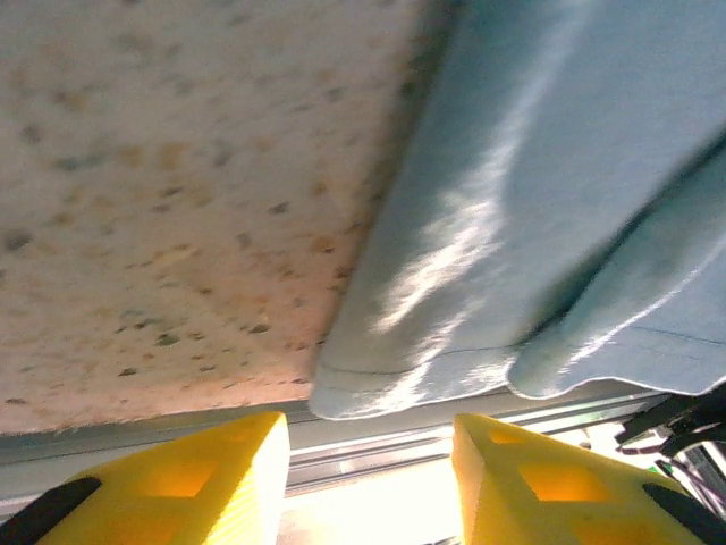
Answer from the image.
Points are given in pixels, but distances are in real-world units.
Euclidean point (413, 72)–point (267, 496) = 7.2 cm
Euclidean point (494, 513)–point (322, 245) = 4.9 cm
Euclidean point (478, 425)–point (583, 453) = 1.8 cm
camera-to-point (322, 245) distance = 7.3 cm
